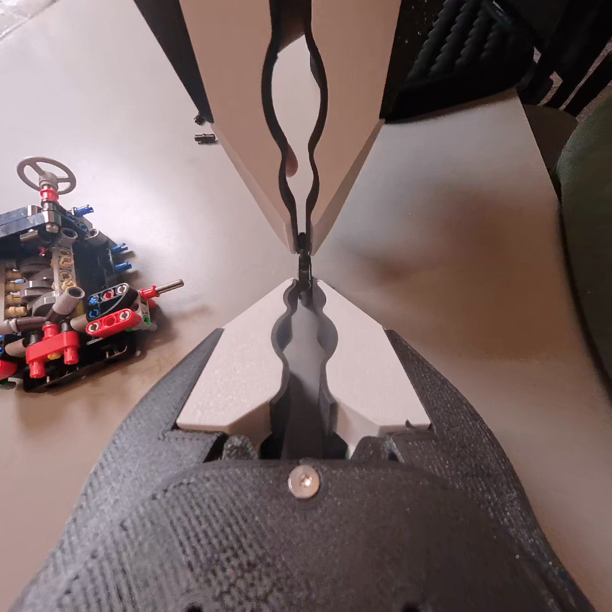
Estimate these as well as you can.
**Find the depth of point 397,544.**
4.2 cm

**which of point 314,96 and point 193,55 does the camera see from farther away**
point 314,96

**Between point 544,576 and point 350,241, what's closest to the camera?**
point 544,576

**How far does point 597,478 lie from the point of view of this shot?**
12.5 cm

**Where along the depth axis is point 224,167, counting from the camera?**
20.2 cm

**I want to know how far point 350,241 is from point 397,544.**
15.9 cm

